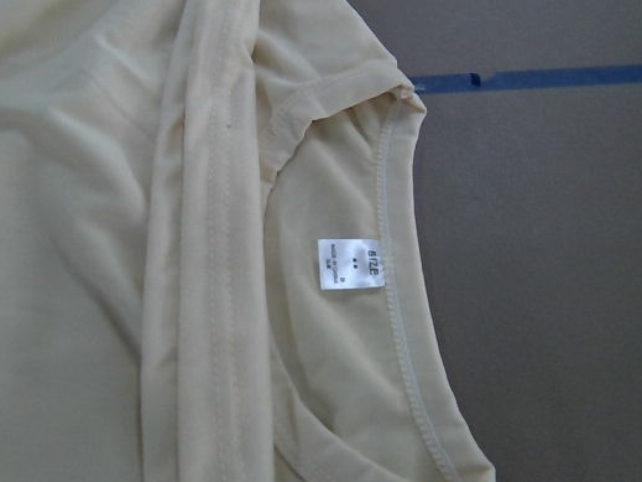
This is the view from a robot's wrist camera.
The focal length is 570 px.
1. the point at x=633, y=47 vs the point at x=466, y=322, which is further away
The point at x=633, y=47
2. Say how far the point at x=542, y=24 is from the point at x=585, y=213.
10.2 cm
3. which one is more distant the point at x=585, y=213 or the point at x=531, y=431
The point at x=585, y=213
